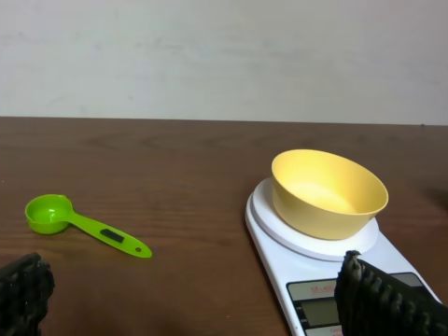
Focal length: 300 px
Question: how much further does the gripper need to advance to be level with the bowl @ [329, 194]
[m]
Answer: about 0.239m

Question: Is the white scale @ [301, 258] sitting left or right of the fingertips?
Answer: right

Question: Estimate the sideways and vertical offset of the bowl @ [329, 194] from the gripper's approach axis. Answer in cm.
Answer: right 15.6cm, down 11.4cm

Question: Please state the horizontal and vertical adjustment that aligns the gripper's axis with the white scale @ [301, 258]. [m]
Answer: right 0.102m, down 0.136m

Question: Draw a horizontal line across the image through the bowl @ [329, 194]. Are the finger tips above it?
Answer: no

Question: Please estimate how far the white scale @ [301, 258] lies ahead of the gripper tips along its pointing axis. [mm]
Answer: about 156mm

